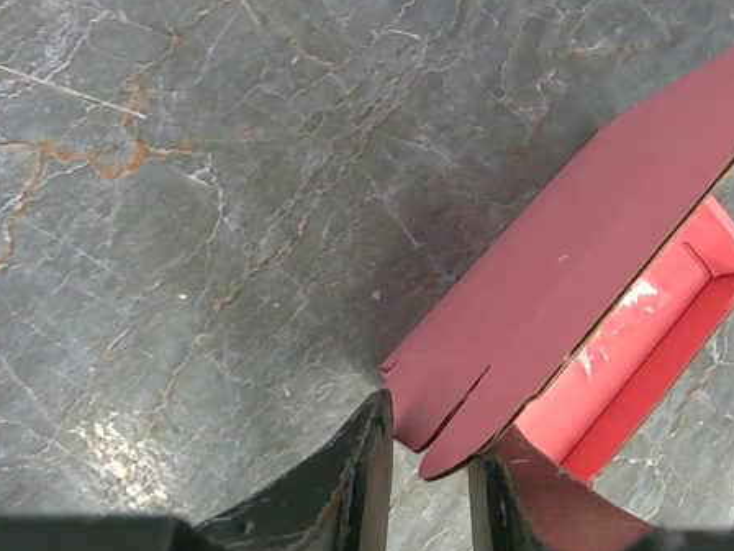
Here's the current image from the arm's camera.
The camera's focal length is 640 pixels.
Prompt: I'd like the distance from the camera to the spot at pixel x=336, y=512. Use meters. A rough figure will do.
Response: 0.08

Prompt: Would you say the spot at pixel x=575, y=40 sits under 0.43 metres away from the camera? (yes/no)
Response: yes

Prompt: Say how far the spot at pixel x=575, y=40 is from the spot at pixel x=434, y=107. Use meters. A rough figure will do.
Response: 0.07

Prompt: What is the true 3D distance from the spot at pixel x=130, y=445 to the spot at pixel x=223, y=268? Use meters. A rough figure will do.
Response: 0.06

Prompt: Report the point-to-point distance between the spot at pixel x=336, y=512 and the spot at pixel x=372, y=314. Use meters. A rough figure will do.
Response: 0.14

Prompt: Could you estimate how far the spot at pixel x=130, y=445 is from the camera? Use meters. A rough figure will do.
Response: 0.21

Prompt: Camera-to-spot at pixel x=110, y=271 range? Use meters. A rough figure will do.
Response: 0.21

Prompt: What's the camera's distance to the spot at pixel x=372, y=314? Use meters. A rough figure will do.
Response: 0.22

